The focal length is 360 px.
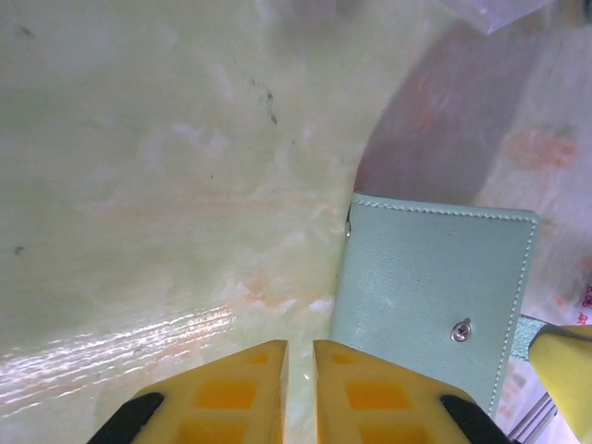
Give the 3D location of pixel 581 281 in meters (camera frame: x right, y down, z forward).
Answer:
(0.402, 0.084, 0.507)

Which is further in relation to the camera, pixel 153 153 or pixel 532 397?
pixel 532 397

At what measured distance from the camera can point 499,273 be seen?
14.3 cm

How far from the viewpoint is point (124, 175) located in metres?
0.095

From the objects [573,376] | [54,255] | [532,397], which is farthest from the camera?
[532,397]

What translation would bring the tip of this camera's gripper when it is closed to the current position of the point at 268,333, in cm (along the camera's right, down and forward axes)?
(-1.2, 1.4, 4.7)

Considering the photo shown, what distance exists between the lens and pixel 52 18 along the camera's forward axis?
0.078 meters

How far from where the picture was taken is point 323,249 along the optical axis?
150 millimetres

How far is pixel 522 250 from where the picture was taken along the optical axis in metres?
0.141

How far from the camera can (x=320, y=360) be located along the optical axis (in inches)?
3.09

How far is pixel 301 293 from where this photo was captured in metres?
0.148

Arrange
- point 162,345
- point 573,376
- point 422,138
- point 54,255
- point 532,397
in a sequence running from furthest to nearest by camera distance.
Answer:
point 532,397, point 422,138, point 573,376, point 162,345, point 54,255

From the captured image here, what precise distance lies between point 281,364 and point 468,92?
0.181 meters

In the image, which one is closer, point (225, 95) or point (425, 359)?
point (225, 95)

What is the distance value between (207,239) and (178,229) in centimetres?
1.1

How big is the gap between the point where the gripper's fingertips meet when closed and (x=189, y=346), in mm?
46

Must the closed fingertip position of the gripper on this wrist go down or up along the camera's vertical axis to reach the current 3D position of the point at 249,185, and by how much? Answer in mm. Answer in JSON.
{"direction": "up", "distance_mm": 42}

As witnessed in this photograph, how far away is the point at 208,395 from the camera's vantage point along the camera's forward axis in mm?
69

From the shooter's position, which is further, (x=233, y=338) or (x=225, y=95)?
(x=233, y=338)

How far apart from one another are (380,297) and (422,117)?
0.087 m

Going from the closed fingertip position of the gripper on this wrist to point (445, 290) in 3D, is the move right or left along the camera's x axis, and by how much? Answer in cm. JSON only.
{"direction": "right", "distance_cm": 5.9}

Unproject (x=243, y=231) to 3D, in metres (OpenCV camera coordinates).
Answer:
(-0.018, 0.003, 0.123)

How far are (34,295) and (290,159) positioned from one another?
0.276 feet

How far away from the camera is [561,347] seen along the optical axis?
0.481 ft

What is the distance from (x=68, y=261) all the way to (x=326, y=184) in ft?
0.295

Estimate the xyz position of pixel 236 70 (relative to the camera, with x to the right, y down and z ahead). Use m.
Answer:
(-0.018, -0.045, 0.107)

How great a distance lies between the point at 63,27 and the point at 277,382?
8.9 centimetres
